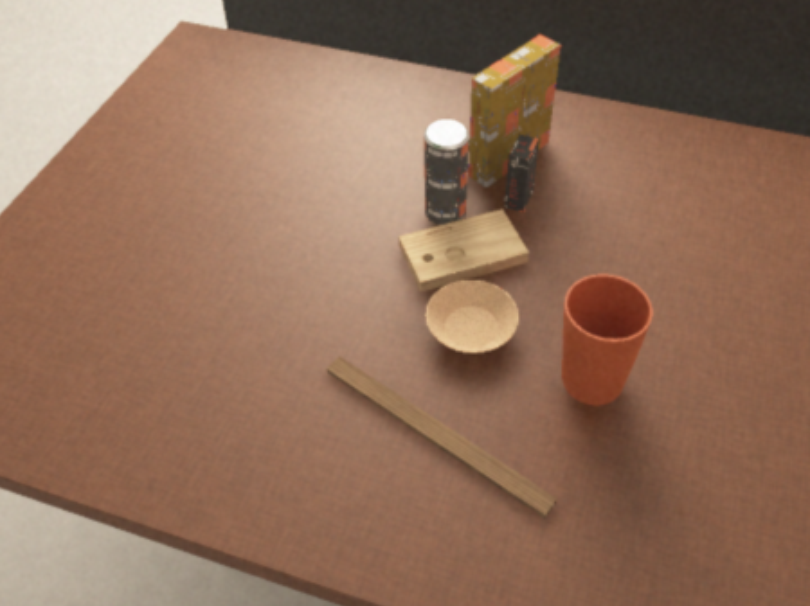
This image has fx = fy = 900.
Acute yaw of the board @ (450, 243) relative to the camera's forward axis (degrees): 72°
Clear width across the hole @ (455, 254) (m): 0.024 m
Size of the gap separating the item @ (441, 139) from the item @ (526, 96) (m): 0.045 m
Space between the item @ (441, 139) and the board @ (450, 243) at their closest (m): 0.008 m
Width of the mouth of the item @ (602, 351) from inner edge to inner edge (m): 0.080 m
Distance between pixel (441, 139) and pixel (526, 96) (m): 0.154 m
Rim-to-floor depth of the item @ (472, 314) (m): 0.022 m
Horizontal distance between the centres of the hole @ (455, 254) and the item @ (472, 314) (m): 0.101 m
